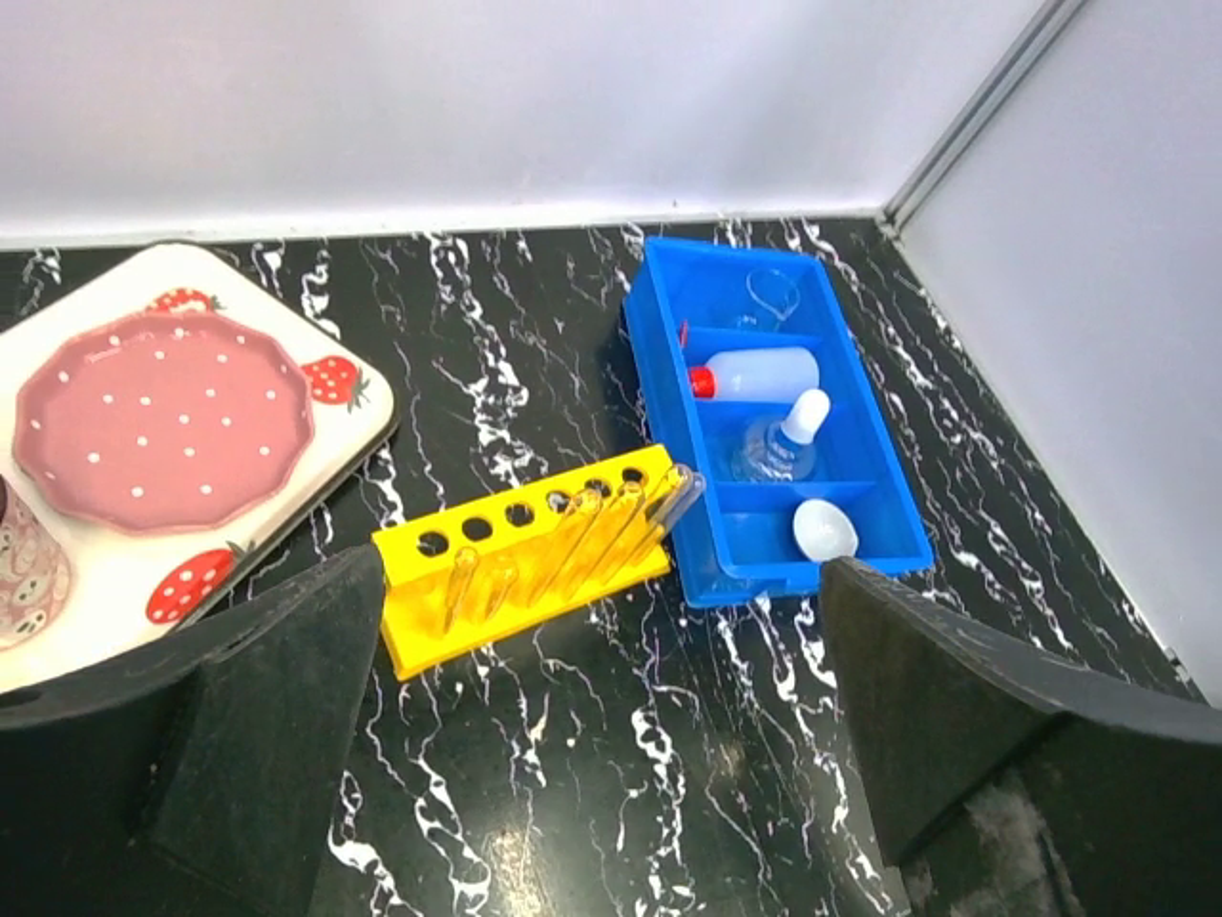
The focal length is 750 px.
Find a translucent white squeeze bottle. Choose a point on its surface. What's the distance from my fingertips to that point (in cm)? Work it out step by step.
Where the fingertips would meet: pixel (604, 562), depth ≈ 14.9 cm
Translucent white squeeze bottle: pixel (770, 373), depth ≈ 70.7 cm
Ahead = object depth - fingertip depth = 70.7 - 14.9 = 55.8 cm
Right of the fingertips ≈ 15.0 cm
Down from the fingertips ≈ -10.7 cm
Straight-line distance = sqrt(ahead^2 + right^2 + down^2) = sqrt(55.8^2 + 15.0^2 + (-10.7)^2) = 58.8 cm
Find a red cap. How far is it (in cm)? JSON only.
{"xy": [701, 377], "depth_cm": 69.0}
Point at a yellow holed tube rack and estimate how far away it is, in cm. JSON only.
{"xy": [468, 564], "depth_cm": 45.9}
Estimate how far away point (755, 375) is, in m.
0.70
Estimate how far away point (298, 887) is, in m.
0.11
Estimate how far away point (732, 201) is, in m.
0.91
